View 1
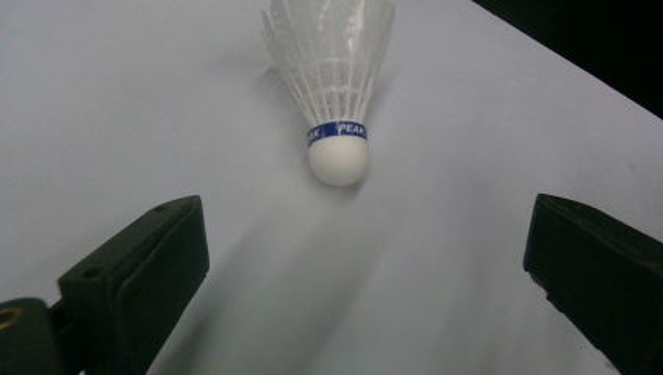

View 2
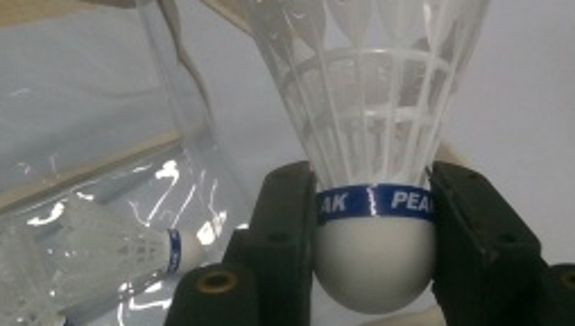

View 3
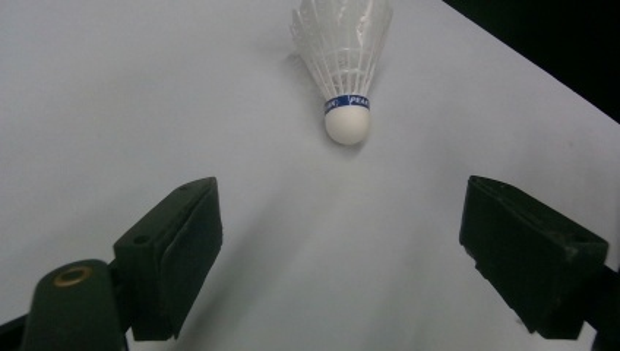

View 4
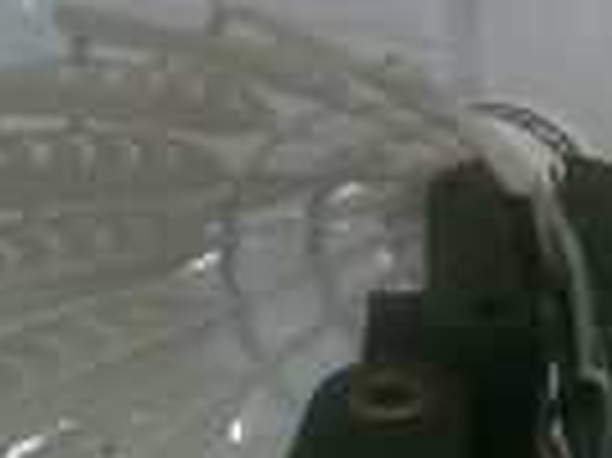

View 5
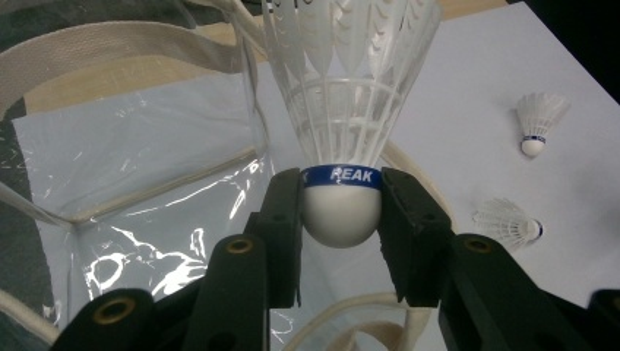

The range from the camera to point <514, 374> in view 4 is 8.1 centimetres.
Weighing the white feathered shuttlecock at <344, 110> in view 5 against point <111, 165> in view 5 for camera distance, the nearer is the white feathered shuttlecock at <344, 110> in view 5.
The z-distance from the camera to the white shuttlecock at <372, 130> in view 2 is 8.1 centimetres.
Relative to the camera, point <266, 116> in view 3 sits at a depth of 18.3 centimetres.
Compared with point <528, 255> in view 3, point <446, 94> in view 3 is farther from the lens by 17.2 centimetres.
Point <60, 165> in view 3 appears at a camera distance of 13.6 centimetres.
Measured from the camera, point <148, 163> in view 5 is 33.7 centimetres away.
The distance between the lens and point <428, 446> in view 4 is 6.9 centimetres.
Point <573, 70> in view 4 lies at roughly 35.3 centimetres from the camera.
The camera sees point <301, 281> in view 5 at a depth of 31.8 centimetres.
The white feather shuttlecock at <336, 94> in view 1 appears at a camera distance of 14.1 centimetres.
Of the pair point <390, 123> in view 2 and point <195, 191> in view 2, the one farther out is point <195, 191> in view 2.
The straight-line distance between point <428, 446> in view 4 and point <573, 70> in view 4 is 30.7 centimetres.
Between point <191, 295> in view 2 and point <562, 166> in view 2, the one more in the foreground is point <191, 295> in view 2.
